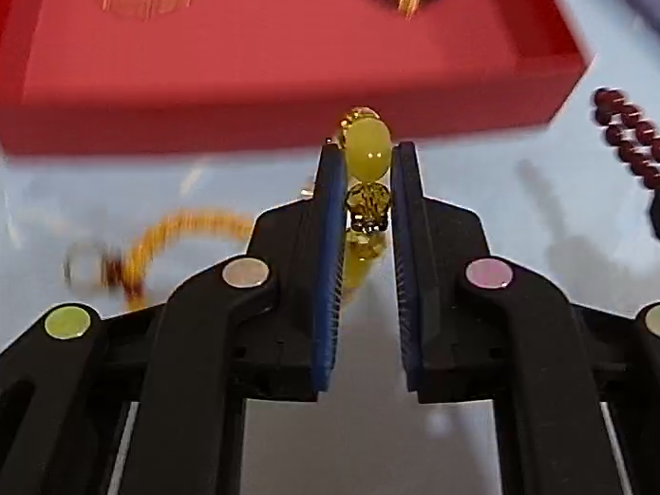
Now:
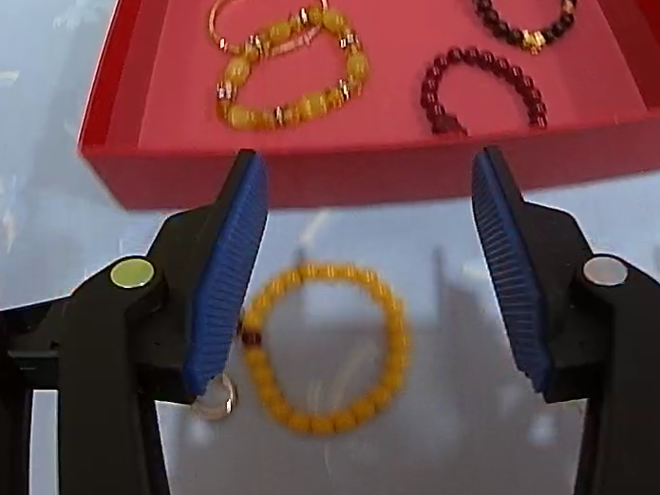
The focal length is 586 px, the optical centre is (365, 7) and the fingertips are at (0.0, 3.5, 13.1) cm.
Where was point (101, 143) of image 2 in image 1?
out of view
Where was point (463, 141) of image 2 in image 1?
[338, 94]
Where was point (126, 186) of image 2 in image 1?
[10, 137]
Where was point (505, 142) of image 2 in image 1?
[379, 96]
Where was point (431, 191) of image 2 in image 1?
[307, 141]
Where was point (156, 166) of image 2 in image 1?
[38, 117]
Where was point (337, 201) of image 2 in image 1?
[215, 151]
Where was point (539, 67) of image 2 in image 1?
[414, 25]
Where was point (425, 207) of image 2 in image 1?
[301, 158]
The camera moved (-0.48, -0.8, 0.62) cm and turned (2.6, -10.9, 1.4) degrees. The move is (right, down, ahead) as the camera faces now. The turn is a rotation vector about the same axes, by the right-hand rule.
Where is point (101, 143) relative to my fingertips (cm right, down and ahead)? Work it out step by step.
In image 1: out of view, so can't triangulate
Estimated depth ≈ 20.4 cm
Right of the camera ≈ -10.2 cm
Down from the camera ≈ 5.2 cm
From the fingertips = (right, down, depth) - fingertips = (-10.2, 5.2, 20.4) - (0.0, 3.5, 13.1) = (-10.2, 1.7, 7.3) cm
Is that point where the fingertips would close? no
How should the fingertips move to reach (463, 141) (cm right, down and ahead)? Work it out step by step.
In image 1: (338, 94)
Lens distortion: too large to triangulate
Estimated depth ≈ 19.1 cm
Right of the camera ≈ 3.3 cm
Down from the camera ≈ 4.5 cm
From the fingertips = (right, down, depth) - fingertips = (3.3, 4.5, 19.1) - (0.0, 3.5, 13.1) = (3.3, 1.0, 6.0) cm
Is that point where the fingertips would close? no
